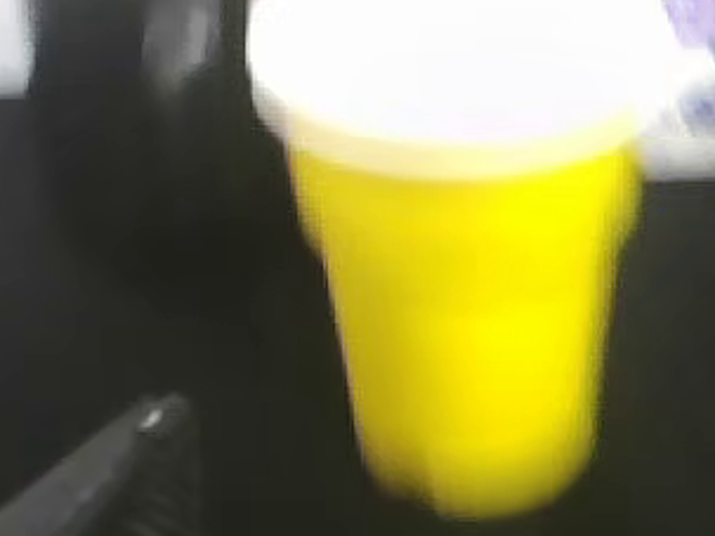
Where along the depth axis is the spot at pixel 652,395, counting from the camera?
About 22.8cm.

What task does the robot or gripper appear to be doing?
It seems to be approaching a cup, perhaps to pick it up.

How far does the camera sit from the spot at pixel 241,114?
About 26.6cm.

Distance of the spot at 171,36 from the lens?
About 25.5cm.

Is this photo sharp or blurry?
Blurry, with an overexposed bright area

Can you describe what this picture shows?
A blurry close-up shows a yellow cup with a bright white top against a dark background, with a dark pointed gripper finger at the lower left.

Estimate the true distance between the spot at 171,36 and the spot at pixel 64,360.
About 7.2cm.

